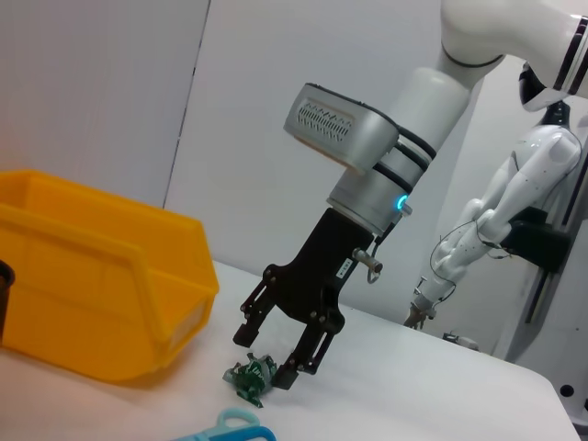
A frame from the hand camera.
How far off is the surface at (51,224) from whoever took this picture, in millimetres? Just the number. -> 420
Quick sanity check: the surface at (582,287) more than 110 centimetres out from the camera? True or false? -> True.
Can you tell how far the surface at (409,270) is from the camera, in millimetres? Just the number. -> 798
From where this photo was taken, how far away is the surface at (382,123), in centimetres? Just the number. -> 42.1
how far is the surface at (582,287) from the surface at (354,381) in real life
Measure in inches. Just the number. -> 61.9
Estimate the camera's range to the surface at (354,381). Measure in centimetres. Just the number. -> 57.2
